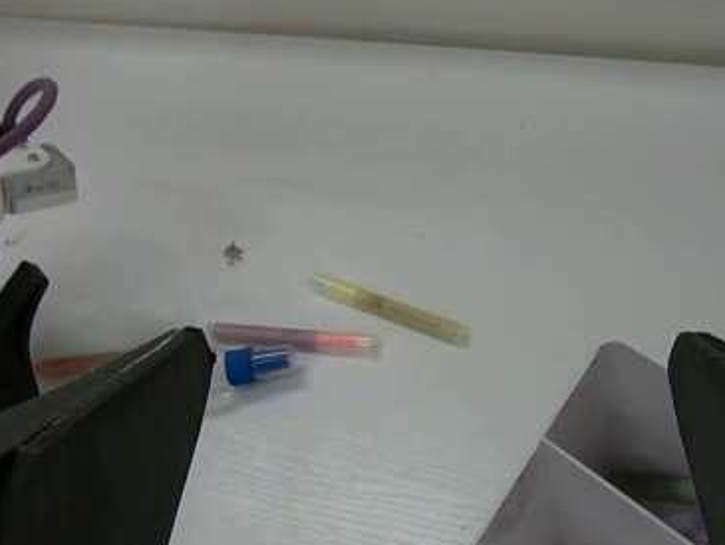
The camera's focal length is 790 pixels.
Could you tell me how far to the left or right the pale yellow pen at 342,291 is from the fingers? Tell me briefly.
2.5 inches left to line up with the pale yellow pen at 342,291.

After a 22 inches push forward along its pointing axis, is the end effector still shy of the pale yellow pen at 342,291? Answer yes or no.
no

